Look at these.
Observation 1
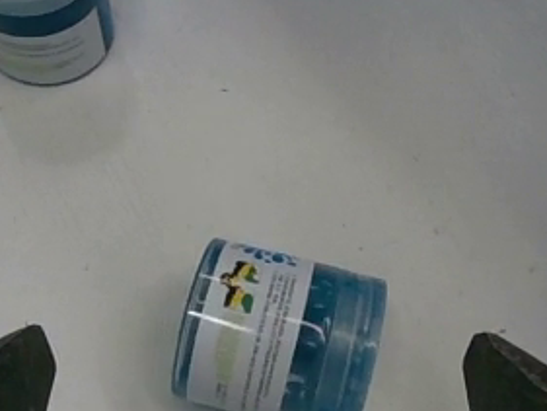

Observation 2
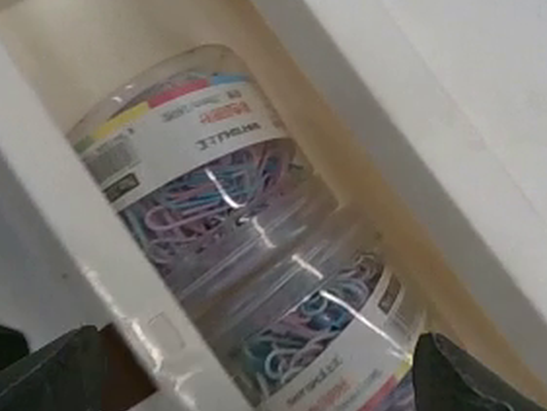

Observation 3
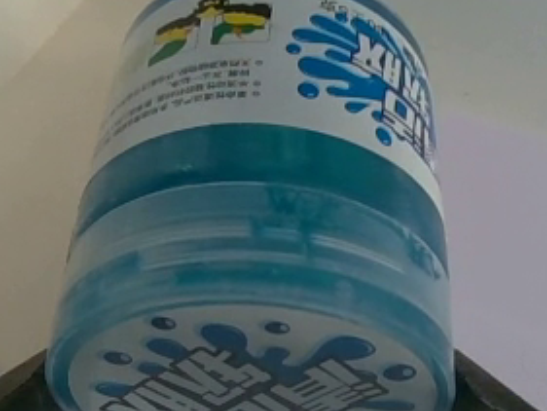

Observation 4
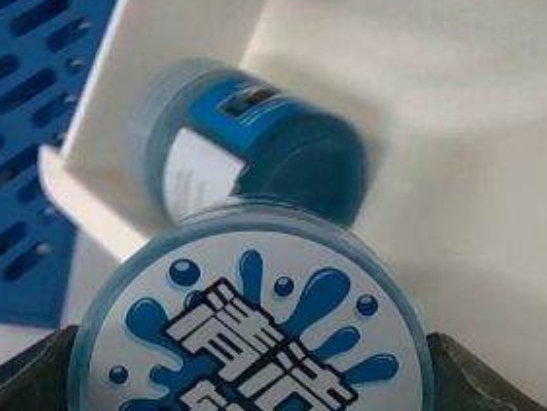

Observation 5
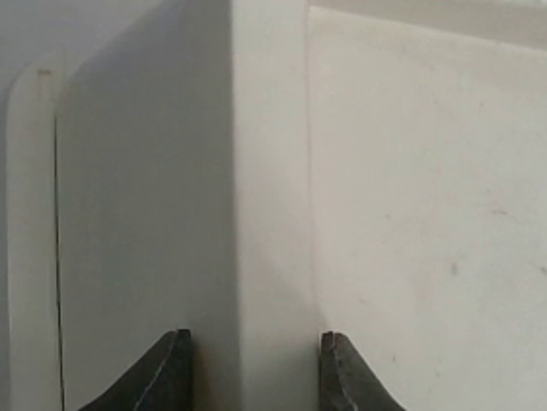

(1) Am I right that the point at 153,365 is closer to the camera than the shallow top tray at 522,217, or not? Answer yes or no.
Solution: Yes
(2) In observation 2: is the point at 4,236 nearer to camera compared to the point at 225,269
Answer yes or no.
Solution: No
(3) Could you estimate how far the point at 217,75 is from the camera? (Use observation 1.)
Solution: 39.2 cm
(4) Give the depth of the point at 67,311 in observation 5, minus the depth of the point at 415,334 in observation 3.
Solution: 11.4 cm
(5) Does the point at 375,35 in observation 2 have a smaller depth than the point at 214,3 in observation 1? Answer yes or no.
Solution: Yes
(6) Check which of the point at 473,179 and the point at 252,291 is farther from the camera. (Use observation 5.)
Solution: The point at 473,179
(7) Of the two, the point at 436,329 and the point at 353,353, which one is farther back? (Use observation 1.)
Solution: The point at 436,329
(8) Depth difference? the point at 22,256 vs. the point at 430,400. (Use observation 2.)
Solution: 25.3 cm
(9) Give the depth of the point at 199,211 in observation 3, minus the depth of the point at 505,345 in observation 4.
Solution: -14.1 cm
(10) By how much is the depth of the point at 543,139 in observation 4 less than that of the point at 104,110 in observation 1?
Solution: 13.1 cm
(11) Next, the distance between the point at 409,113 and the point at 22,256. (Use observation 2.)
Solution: 25.6 cm
